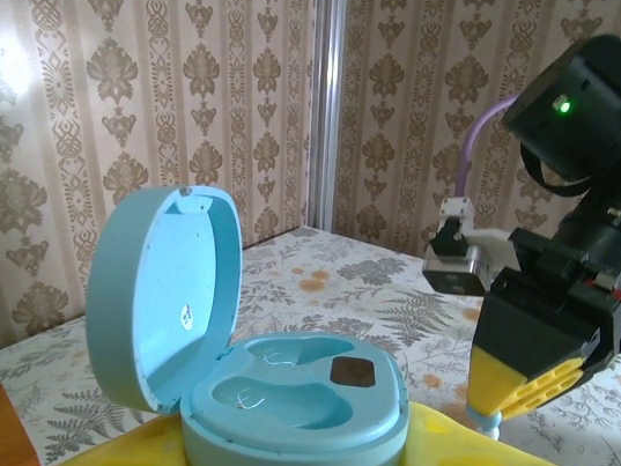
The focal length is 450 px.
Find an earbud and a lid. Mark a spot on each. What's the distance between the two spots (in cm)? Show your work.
Earbud: pixel (483, 422), depth ≈ 26.6 cm
Lid: pixel (165, 293), depth ≈ 9.1 cm
Difference in the image plane ≈ 16.4 cm
Depth difference = 26.6 - 9.1 = 17.5 cm
Total distance = √(difference in the image plane² + depth difference²) = √(16.4² + 17.5²) = 24.0 cm
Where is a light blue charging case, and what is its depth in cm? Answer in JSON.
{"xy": [293, 443], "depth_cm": 6.2}
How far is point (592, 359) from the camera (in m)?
0.260
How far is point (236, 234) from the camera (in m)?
0.108
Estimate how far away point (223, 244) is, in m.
0.110
